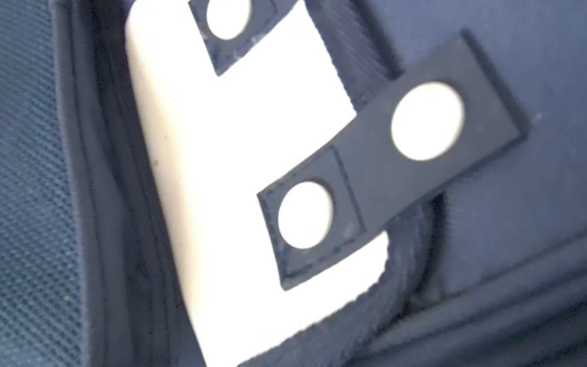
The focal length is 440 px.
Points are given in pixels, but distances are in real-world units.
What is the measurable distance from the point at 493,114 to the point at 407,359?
1.77 inches

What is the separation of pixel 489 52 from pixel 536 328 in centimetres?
4.6

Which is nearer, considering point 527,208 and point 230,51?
point 527,208

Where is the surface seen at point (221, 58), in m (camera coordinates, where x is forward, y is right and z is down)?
(0.121, -0.019, -0.031)

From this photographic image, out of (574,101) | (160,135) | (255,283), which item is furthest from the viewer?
(160,135)

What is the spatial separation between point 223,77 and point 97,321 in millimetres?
63

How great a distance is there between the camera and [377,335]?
0.082 metres

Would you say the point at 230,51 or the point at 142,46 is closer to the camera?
the point at 230,51

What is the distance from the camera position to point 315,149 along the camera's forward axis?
3.90 inches

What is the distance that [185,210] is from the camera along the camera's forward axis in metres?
0.120

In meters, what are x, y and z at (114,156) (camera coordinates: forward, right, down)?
(0.128, -0.049, -0.007)

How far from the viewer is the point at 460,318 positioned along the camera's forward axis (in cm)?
7.5

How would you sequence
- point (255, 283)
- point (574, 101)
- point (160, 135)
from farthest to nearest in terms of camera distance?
point (160, 135) > point (255, 283) > point (574, 101)

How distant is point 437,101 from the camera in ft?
0.262

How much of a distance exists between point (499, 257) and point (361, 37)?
0.167 feet

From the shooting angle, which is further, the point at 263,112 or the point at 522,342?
the point at 263,112

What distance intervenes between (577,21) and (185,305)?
0.102 meters

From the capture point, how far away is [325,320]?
0.089m

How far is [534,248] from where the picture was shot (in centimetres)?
6.9

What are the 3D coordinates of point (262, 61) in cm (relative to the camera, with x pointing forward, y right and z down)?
(11.2, -0.7, -2.8)

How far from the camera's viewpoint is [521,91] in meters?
0.073

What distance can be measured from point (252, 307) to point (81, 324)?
0.038 m

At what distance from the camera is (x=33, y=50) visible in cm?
13.9
